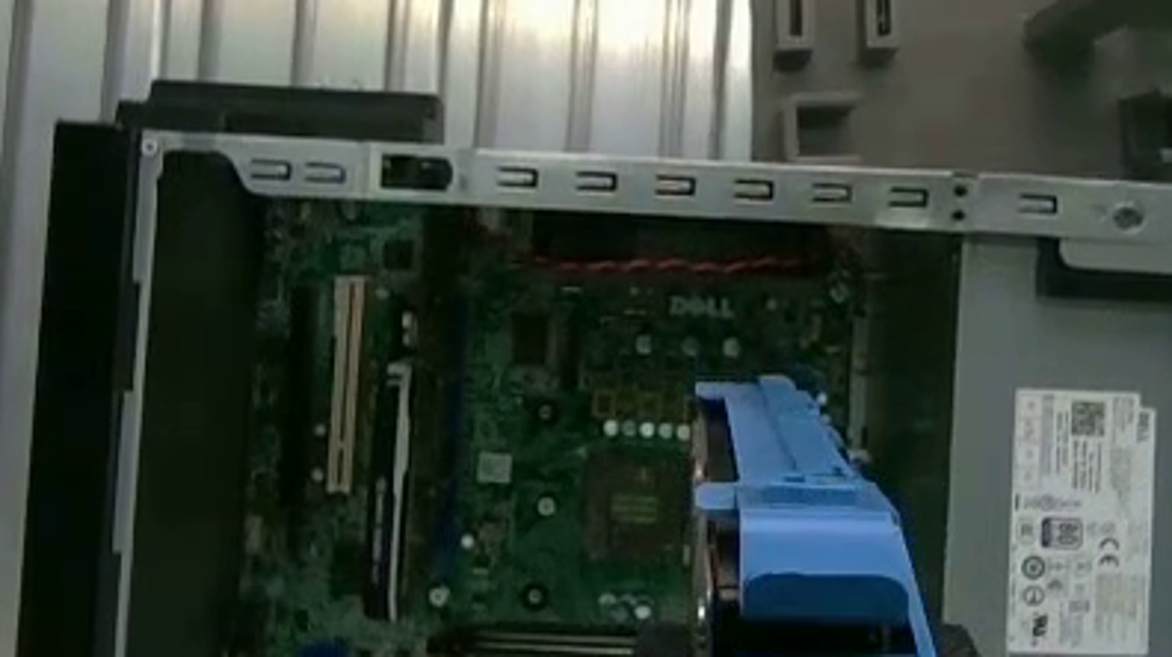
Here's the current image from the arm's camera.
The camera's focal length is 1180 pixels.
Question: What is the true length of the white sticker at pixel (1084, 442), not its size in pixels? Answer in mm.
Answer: It measures roughly 78 mm.

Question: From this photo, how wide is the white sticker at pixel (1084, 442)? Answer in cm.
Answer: About 4 cm.

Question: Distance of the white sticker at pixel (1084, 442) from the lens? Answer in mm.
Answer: It's about 348 mm away.

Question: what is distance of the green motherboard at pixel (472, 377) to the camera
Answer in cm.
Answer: Maybe 48 cm.

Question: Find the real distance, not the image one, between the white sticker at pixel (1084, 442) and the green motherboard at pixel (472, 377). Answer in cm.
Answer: About 25 cm.

